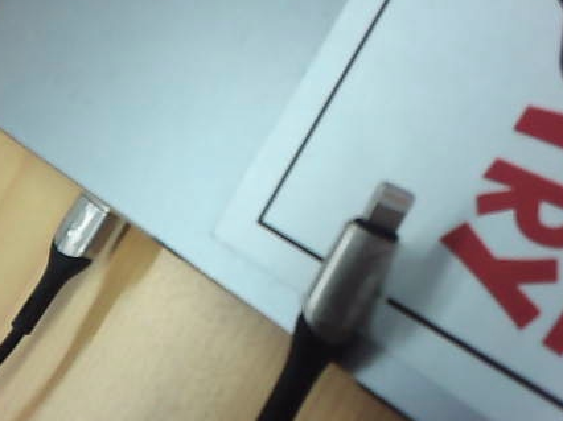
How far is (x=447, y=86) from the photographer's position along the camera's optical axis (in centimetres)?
10.6

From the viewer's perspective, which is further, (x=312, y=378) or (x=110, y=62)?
(x=110, y=62)

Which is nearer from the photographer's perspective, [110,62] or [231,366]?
[231,366]

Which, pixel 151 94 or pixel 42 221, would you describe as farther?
pixel 42 221

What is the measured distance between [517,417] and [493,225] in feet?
0.093

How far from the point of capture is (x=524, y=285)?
9.0cm

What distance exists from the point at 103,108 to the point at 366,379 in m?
0.096

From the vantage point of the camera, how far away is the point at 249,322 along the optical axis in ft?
0.447

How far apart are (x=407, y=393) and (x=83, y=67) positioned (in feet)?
0.392

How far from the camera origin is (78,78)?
161mm

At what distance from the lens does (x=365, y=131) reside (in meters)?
0.111

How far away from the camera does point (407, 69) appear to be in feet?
0.365

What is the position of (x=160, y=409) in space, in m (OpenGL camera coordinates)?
(-0.029, -0.047, -0.141)

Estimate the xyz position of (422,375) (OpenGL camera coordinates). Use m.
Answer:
(0.021, -0.025, -0.093)

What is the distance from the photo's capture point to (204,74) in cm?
13.7

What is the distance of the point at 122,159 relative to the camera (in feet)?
0.466

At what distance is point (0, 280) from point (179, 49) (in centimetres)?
9.7
